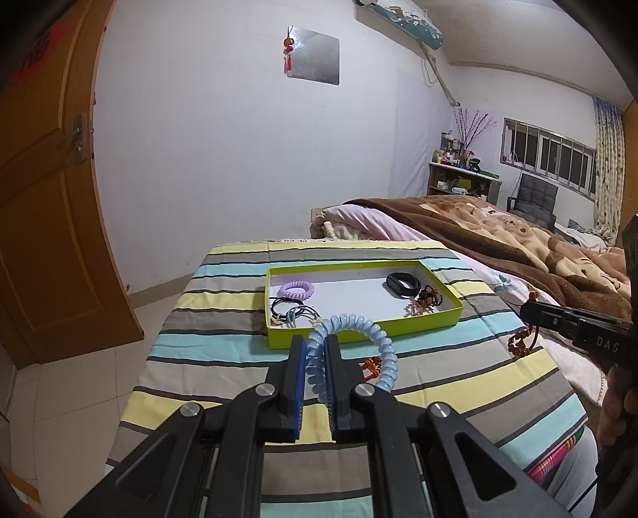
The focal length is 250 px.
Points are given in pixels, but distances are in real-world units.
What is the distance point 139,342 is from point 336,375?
1184mm

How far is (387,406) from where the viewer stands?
0.069 m

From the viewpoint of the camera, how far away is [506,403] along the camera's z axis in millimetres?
198

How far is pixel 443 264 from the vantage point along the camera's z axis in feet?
1.611

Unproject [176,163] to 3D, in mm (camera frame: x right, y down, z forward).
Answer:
(-696, -572, 982)

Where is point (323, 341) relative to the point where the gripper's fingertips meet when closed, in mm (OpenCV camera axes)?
(4, -2, -4)

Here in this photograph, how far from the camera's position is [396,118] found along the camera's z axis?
166.5 centimetres

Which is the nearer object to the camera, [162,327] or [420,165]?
[162,327]

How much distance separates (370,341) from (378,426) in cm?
25.3

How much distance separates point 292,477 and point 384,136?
6.848 ft

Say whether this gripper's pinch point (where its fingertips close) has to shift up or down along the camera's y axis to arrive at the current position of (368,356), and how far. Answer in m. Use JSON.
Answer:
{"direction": "down", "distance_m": 0.060}

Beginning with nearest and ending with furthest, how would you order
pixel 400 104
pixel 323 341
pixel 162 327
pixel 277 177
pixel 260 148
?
pixel 323 341
pixel 162 327
pixel 260 148
pixel 277 177
pixel 400 104

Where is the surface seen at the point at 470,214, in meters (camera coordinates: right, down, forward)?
(0.783, -0.322, 1.034)

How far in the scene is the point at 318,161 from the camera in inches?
57.47

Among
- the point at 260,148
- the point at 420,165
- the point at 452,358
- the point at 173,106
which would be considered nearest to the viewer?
the point at 452,358

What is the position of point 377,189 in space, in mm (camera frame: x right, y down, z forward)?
(509, -740, 1891)

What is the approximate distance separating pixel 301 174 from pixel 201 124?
0.693 meters

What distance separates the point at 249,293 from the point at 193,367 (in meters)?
0.165

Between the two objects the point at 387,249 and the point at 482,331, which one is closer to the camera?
the point at 482,331

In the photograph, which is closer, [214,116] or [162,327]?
[162,327]

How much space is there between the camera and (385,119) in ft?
5.274

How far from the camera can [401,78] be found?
1.491m

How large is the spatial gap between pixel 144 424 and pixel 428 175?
279.4 centimetres

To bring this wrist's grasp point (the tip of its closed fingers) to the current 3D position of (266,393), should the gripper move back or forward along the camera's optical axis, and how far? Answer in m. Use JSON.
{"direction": "back", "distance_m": 0.054}

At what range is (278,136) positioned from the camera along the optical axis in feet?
4.036

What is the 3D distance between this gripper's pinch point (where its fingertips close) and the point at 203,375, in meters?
0.189

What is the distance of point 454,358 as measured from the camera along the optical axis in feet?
0.891
